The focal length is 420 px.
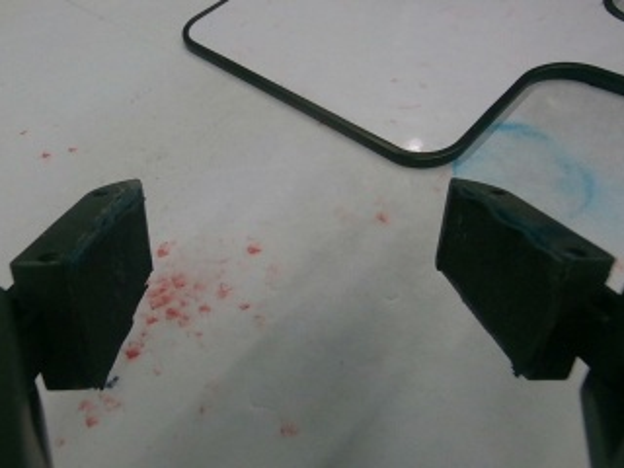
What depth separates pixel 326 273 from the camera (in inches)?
5.44

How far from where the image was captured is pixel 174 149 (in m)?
0.174

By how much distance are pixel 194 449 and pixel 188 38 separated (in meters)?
0.193

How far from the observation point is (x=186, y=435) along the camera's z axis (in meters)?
0.112

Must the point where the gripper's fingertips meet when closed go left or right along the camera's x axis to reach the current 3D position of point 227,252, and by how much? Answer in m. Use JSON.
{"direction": "left", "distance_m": 0.024}

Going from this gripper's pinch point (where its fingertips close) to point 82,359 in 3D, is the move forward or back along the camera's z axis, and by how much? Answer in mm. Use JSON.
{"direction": "back", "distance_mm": 34}

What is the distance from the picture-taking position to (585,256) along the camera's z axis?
74mm

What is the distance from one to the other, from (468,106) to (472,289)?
10.1 cm

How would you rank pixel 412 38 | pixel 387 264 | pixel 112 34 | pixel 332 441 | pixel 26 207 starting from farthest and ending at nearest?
pixel 112 34
pixel 412 38
pixel 26 207
pixel 387 264
pixel 332 441

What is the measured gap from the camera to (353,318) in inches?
5.10

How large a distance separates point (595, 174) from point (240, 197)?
0.125 m

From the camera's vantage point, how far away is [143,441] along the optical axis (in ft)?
0.366

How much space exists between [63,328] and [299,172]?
0.107 m

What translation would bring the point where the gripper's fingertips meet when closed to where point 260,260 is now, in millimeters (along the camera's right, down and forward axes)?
(-12, 13, 34)

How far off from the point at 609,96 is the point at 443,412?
14.3cm

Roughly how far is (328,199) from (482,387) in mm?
76

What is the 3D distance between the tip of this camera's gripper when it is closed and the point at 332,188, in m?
0.053

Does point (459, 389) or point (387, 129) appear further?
point (387, 129)

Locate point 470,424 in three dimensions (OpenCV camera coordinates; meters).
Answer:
(0.041, 0.049, 0.112)

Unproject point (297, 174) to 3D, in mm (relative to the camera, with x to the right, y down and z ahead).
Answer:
(-6, -23, 162)

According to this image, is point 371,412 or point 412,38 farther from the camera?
point 412,38

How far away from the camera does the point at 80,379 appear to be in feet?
0.245

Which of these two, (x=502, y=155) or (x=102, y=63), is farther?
(x=102, y=63)

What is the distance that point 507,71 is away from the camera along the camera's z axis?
7.18 inches

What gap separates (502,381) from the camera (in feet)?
0.387

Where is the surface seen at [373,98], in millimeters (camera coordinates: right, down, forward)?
(25, -56, 179)

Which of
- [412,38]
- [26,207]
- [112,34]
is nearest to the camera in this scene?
[26,207]
